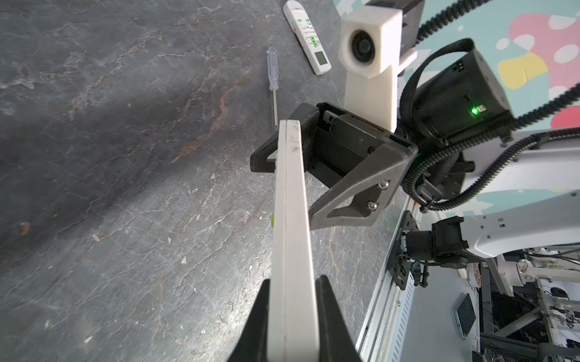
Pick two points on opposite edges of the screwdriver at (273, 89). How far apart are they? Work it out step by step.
True size ≈ 13.5 cm
Opposite edges: (272, 46), (275, 125)
Size in the image = √((275 − 272)² + (125 − 46)²) = 79 px
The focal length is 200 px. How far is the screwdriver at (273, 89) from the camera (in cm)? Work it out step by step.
Depth = focal length × true size / size in the image = 200 × 13.5 / 79 = 34.2 cm
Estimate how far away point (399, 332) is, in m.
0.41
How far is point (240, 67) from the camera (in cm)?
31.0
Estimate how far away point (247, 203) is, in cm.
26.4
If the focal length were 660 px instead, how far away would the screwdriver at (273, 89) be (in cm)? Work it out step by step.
Depth = focal length × true size / size in the image = 660 × 13.5 / 79 = 112.8 cm
